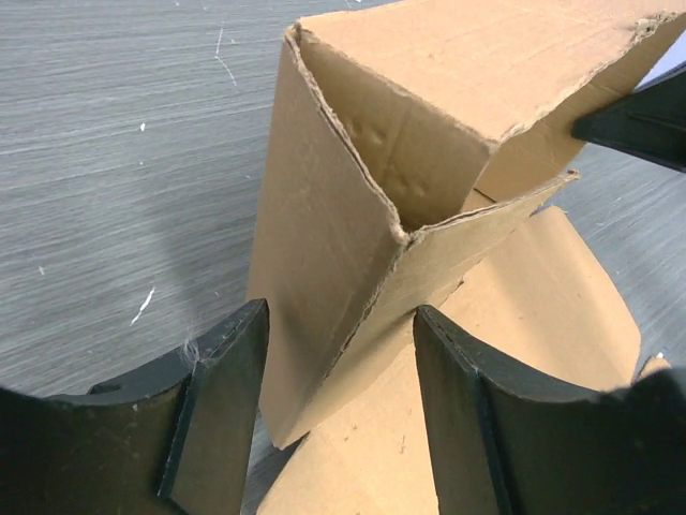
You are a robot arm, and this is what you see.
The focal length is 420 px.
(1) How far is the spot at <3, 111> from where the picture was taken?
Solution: Maybe 9.8 in.
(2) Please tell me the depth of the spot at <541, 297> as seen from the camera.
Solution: I'd estimate 14.5 in.
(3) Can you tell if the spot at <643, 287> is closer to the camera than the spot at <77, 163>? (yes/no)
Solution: No
